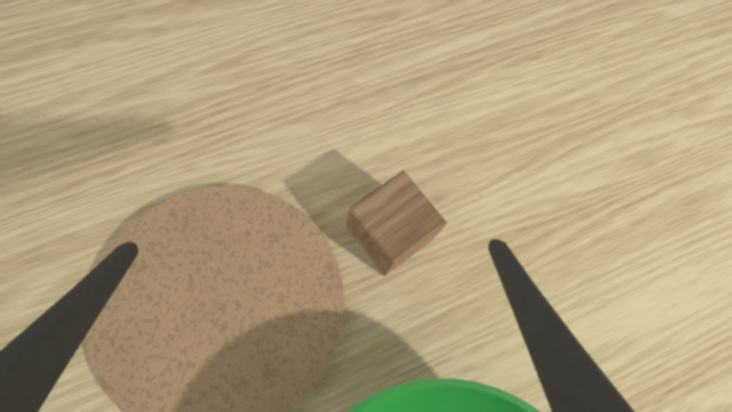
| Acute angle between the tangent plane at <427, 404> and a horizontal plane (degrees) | 55 |
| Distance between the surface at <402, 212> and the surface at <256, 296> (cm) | 6.8 |
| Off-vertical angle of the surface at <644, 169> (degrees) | 90 |
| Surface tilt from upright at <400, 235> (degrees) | 90 |
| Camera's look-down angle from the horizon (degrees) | 70 |
